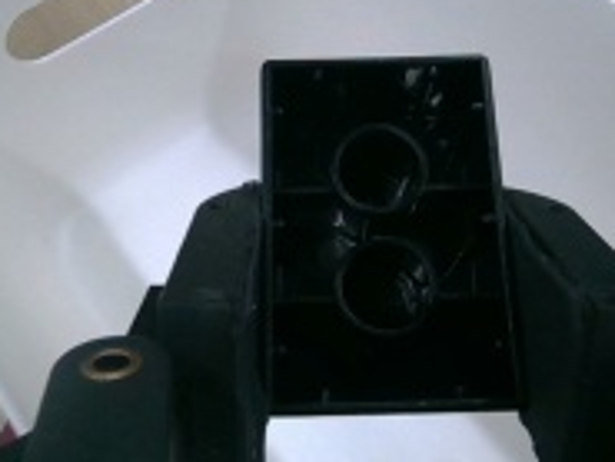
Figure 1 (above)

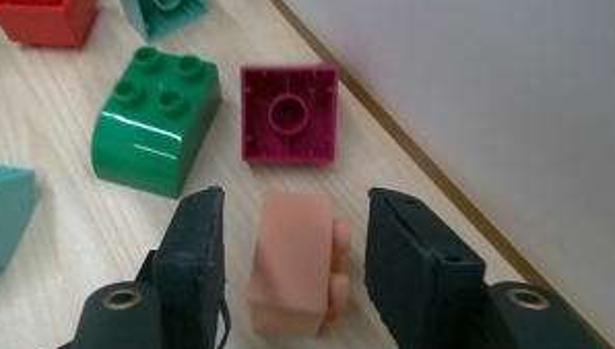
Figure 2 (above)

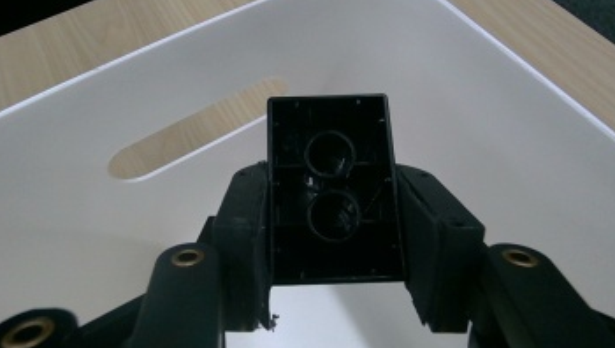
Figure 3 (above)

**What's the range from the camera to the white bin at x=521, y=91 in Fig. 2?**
roughly 10.9 centimetres

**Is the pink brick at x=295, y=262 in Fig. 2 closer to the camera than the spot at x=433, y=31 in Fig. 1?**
yes

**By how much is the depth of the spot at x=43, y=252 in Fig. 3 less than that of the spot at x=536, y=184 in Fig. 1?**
12.8 centimetres

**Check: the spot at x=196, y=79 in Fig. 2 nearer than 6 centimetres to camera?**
no

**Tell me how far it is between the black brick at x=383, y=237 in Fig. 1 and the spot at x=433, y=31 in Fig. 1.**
roughly 19.6 centimetres

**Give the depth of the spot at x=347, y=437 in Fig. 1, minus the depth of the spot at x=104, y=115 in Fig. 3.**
16.0 centimetres

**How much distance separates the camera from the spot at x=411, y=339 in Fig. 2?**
roughly 7.9 centimetres

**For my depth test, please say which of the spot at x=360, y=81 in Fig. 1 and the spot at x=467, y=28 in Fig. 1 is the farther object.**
the spot at x=467, y=28 in Fig. 1

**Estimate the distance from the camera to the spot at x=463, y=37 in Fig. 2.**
roughly 11.7 centimetres

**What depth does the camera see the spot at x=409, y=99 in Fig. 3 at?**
roughly 16.7 centimetres

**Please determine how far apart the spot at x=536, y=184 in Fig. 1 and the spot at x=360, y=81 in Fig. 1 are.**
roughly 19.5 centimetres

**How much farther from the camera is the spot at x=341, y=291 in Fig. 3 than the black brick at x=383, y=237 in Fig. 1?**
13.9 centimetres

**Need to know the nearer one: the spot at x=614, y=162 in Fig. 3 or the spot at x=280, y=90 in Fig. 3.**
the spot at x=614, y=162 in Fig. 3

